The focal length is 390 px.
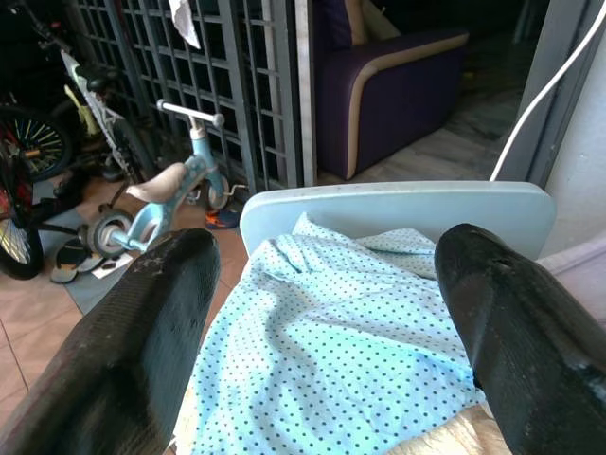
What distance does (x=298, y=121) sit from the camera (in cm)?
126.3

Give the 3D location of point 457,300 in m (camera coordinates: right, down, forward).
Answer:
(0.035, 0.017, 0.089)

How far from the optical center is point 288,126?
1.220 meters

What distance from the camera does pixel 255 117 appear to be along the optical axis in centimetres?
131.2

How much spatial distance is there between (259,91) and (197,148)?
0.987ft

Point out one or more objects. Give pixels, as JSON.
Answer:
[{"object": "light-blue dotted cloth", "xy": [350, 332]}]

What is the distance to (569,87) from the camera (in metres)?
0.671

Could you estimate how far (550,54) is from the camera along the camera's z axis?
0.654 metres

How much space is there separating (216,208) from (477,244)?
144.2 centimetres

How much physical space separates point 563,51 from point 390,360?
0.647 m

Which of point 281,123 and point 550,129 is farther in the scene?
point 281,123

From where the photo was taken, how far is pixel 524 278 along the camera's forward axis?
0.069 metres

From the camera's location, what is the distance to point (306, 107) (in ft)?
4.181

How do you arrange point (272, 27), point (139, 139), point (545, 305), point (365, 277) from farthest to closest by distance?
point (139, 139)
point (272, 27)
point (365, 277)
point (545, 305)

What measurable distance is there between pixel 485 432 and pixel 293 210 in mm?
300

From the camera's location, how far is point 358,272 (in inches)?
14.67

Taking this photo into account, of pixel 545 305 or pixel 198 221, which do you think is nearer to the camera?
pixel 545 305

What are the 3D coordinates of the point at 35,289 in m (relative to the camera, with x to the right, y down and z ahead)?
(-0.873, 0.202, 1.216)
